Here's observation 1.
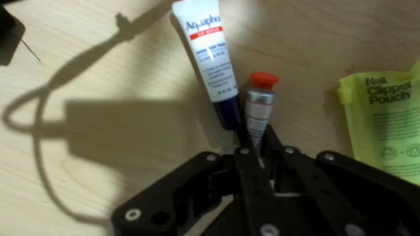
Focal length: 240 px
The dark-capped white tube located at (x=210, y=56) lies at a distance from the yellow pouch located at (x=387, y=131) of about 124 millimetres.
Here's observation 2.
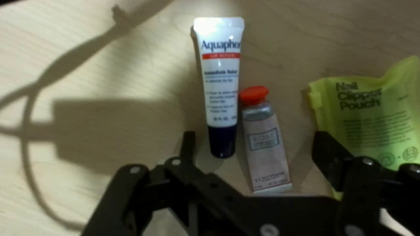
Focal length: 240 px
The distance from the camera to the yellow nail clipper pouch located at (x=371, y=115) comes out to 145 millimetres.
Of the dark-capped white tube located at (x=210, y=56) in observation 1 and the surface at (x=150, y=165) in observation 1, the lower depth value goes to the dark-capped white tube located at (x=210, y=56) in observation 1.
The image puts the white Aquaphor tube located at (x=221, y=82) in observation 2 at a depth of 138 millimetres.
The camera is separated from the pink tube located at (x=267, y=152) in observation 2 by 157 millimetres.
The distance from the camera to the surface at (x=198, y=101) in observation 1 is 168 millimetres.
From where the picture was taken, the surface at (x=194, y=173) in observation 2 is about 107 millimetres away.
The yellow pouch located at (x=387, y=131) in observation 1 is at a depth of 155 millimetres.
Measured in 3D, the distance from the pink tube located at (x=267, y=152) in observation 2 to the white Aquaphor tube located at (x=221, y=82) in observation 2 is 56 millimetres.
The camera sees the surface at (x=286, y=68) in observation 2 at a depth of 152 millimetres.
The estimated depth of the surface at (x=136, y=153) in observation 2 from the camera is 166 millimetres.
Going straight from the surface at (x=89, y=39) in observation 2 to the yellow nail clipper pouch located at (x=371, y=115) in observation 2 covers 176 millimetres.
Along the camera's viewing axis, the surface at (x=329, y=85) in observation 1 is 164 millimetres out.
